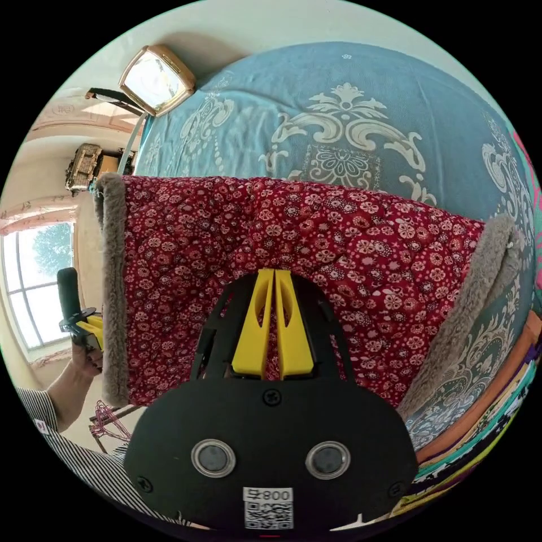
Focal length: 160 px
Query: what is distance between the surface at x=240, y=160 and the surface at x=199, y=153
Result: 15.6 cm
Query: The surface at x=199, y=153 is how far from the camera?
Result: 29.8 cm
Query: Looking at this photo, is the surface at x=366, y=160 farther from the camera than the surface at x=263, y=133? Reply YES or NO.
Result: NO
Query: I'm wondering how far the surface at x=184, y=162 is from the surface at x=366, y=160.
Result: 43.2 cm
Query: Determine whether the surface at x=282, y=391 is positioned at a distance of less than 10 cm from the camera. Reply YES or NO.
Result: YES
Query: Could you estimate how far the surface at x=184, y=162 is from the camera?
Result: 32.6 cm
